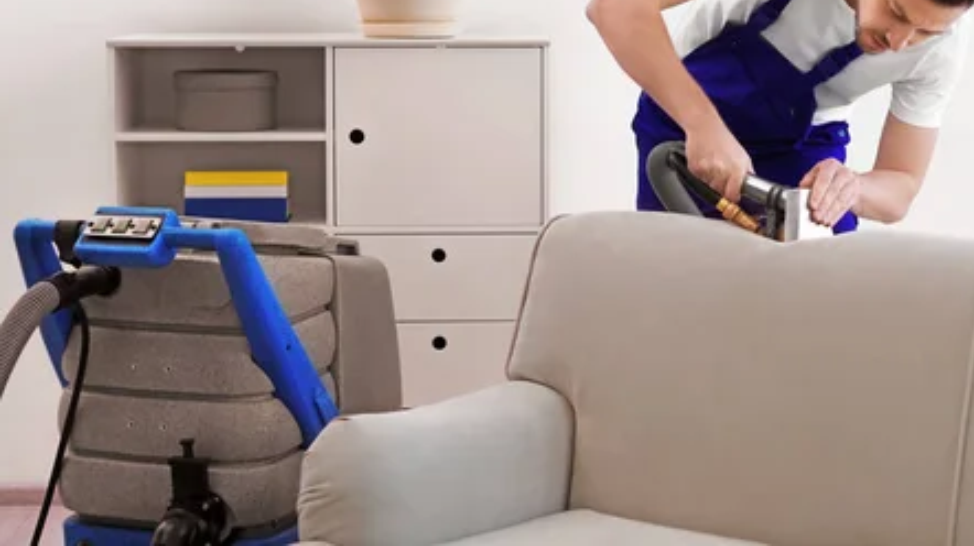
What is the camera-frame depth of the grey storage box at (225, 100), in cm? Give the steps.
Edges: (175, 99), (276, 99)
True span across the view: about 23.3 cm
Span in pixels = 276 - 175 = 101 px
Focal length: about 1660 px
Depth = focal length * true span / span in pixels = 1660 * 23.3 / 101 = 383.0 cm
